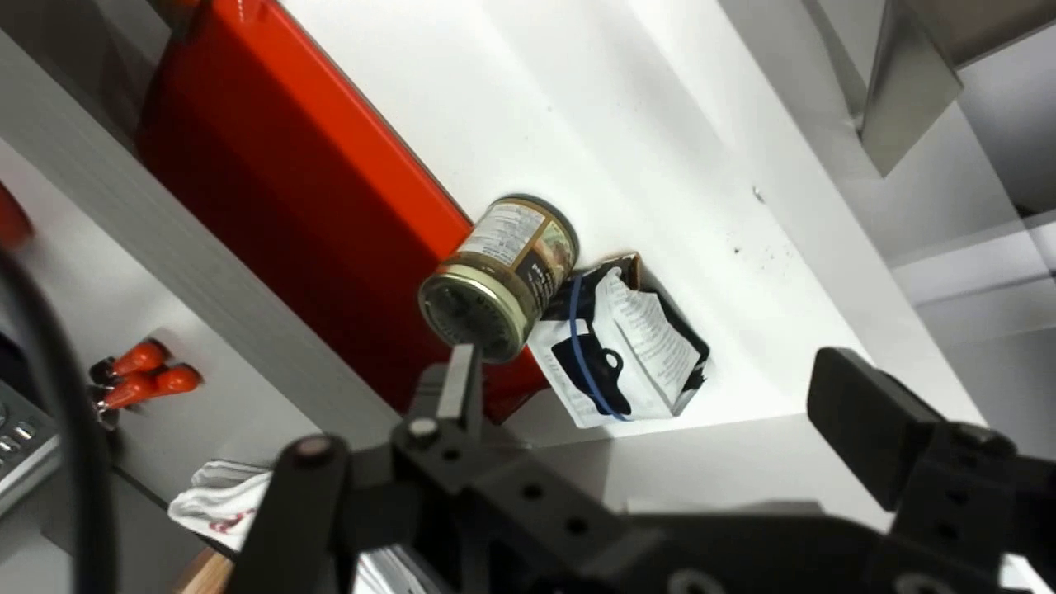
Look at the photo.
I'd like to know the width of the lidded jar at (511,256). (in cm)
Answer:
6.5 cm
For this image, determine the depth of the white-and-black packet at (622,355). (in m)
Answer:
0.377 m
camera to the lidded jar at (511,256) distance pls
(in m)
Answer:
0.362 m
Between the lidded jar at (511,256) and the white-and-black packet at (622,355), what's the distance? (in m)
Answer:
0.093 m
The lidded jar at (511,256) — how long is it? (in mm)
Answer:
111 mm
